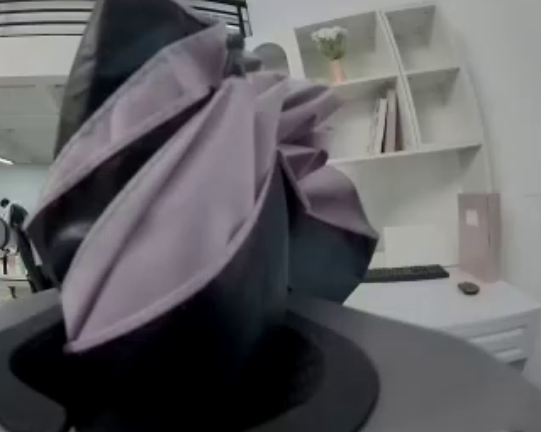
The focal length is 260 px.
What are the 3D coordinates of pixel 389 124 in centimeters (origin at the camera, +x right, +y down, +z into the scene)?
(53.0, -36.4, 110.4)

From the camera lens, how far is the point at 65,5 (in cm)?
155.2

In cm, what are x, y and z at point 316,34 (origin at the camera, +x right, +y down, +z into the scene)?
(26.7, -79.8, 104.7)

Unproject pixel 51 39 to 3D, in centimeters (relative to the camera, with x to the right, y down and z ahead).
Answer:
(-197.1, -166.8, 143.9)

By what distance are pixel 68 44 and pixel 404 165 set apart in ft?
9.491

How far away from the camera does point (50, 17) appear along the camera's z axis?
1.492 metres

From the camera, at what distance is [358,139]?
1307 millimetres

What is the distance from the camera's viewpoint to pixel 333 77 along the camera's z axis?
112.2cm

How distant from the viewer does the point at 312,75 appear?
1219 mm

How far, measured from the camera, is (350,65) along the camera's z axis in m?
1.242

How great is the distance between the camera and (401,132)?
110.2cm

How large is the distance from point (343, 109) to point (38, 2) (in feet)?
10.750

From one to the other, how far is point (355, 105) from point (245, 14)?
8.473 feet

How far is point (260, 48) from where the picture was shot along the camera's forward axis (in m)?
1.080

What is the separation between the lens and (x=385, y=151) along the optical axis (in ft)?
3.687
